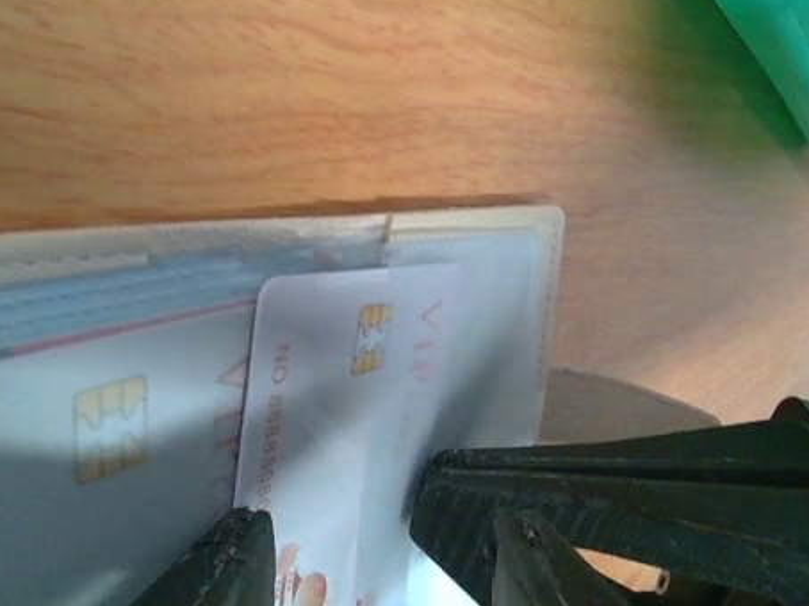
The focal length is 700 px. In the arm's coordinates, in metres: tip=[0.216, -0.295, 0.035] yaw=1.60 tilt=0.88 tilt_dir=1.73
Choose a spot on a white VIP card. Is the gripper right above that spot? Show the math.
White VIP card: pixel (351, 343)
Spot straight below the gripper: (296, 497)
Error right in the picture: about 0.013 m
Error up in the picture: about 0.021 m
Picture right, in the arm's axes = (cos(yaw), sin(yaw)) = (cos(1.60), sin(1.60)) = (-0.029, 1.000)
Picture up, in the arm's axes = (-sin(yaw), cos(yaw)) = (-1.000, -0.029)
Move = error right * picture right + error up * picture up = 0.013 * (-0.029, 1.000) + 0.021 * (-1.000, -0.029) = (-0.021, 0.012) m
Target = tip + move = (0.216, -0.295) + (-0.021, 0.012) = (0.195, -0.283) m
Distance to move = sqrt((-0.021)^2 + 0.012^2) = 0.024 m
Lined up (within 0.02 m)? 0.024 >= 0.02, so no
